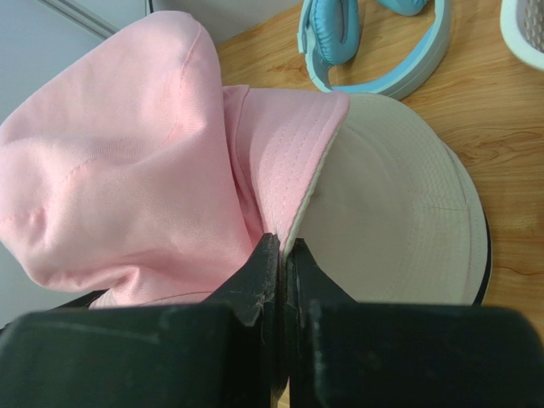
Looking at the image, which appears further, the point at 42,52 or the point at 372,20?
the point at 42,52

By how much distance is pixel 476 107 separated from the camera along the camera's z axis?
375 millimetres

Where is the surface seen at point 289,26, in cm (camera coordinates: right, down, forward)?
(3.3, -32.3, 66.2)

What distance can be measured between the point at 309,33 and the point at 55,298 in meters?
0.74

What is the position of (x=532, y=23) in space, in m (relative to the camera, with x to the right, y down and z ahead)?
(0.214, -0.148, 0.287)

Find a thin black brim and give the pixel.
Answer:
(489,263)

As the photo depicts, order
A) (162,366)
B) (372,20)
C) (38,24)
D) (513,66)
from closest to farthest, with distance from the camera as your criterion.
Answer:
(162,366) → (513,66) → (372,20) → (38,24)

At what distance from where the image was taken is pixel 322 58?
49.0cm

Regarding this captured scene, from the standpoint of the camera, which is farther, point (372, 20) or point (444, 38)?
point (372, 20)

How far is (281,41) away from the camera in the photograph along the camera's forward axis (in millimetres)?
667

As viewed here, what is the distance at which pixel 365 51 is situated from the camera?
0.51m

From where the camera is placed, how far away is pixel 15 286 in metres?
0.75

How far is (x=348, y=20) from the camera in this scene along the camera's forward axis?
1.618 ft

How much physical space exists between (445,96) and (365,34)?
0.18 meters

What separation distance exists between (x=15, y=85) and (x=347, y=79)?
2.228ft

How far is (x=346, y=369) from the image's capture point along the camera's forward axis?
1.21 inches

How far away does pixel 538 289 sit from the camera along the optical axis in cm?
29.3

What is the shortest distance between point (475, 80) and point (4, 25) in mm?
871
